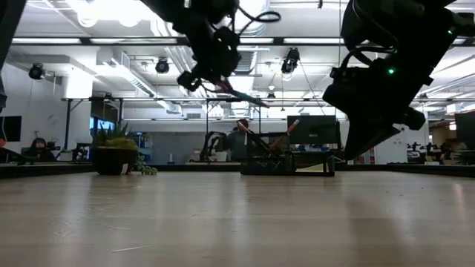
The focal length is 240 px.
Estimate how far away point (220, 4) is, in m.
0.49
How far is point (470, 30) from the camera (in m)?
0.28
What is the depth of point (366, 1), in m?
0.26
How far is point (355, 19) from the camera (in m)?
0.27
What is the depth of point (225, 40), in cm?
58.4
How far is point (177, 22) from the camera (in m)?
0.46
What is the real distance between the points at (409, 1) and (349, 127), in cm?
16.1
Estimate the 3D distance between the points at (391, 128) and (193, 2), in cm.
42.9
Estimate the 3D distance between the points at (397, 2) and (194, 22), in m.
0.34
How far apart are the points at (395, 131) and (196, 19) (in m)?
0.39
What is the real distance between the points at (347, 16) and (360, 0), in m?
0.02
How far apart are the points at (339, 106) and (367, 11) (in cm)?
10.2
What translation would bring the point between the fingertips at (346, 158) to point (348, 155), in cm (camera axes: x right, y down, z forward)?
-0.2, -0.5, -0.9
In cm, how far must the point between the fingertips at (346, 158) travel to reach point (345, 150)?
1.5
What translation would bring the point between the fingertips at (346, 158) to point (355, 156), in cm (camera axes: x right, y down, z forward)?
0.8, -0.5, -1.2
